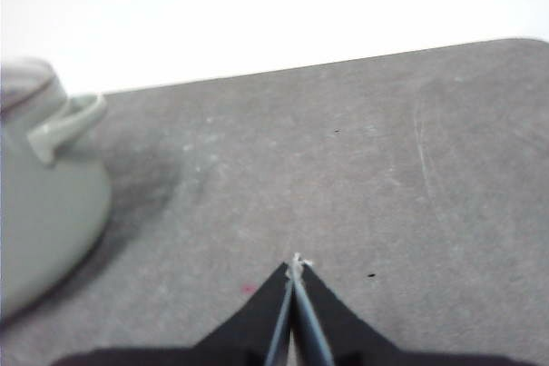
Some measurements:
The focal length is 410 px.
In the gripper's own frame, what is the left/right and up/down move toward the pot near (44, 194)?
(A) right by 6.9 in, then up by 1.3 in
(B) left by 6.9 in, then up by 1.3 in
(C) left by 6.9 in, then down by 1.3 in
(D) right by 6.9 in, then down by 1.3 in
(C) left by 6.9 in, then down by 1.3 in
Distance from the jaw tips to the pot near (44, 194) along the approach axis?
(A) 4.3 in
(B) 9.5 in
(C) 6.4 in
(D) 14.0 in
(C) 6.4 in
